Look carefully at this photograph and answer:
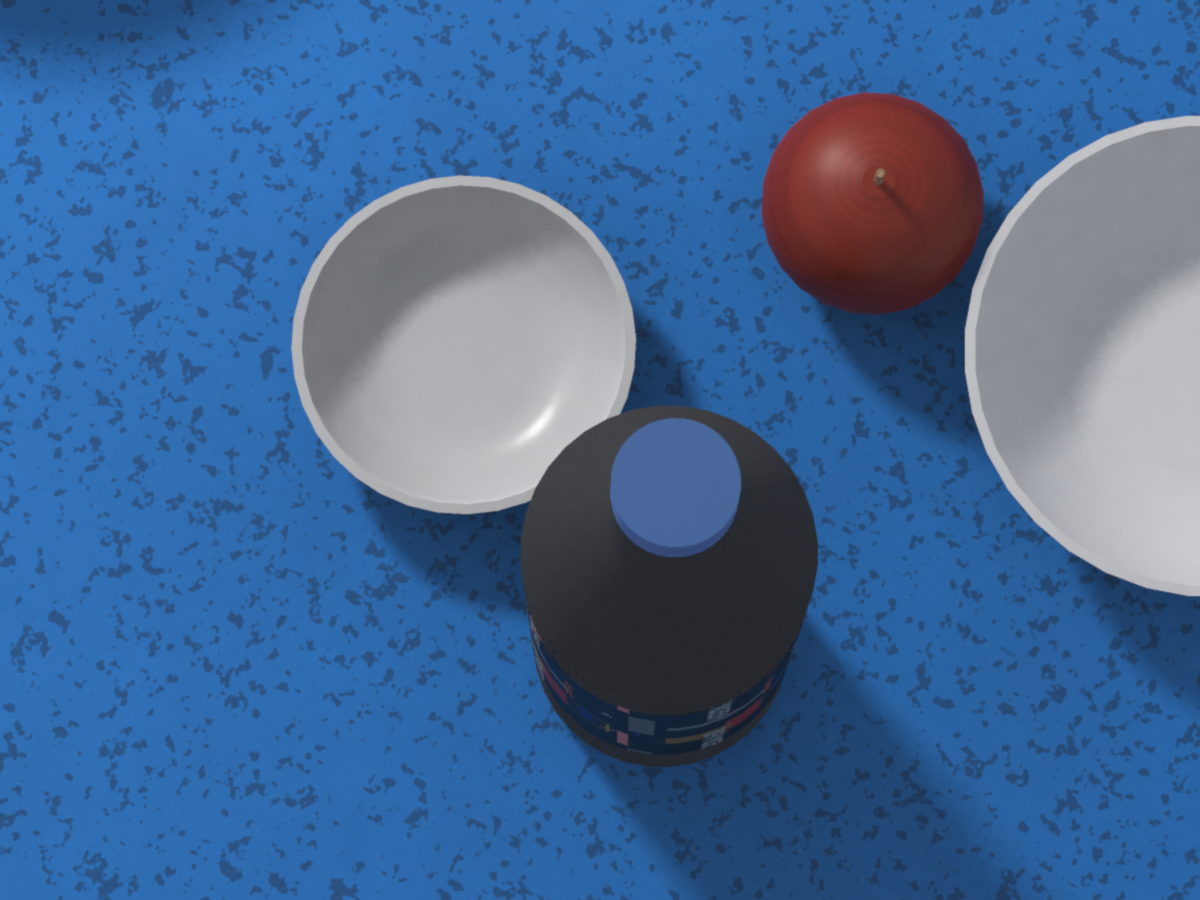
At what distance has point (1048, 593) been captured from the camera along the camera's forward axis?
4.326 ft

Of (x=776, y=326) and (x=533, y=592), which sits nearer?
(x=533, y=592)

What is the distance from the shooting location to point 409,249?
132.6cm

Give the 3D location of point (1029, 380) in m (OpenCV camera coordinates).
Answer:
(0.127, -0.021, 1.316)

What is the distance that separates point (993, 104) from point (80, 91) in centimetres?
27.6

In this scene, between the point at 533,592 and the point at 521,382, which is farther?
the point at 521,382

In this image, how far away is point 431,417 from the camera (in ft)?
4.342

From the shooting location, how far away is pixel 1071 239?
4.328ft

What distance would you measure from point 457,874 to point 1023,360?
22.6cm

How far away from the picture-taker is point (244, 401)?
1.329 metres

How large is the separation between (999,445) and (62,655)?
0.283m

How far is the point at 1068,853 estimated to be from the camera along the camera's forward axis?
1.306 meters

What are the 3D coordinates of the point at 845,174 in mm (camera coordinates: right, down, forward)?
(71, -79, 1279)

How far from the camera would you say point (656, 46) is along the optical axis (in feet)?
4.416

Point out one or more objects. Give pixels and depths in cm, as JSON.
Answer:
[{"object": "bottle", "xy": [666, 582], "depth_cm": 107.3}]

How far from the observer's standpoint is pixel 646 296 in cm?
133.3

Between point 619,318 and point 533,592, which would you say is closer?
point 533,592

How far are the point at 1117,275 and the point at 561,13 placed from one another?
0.186 meters
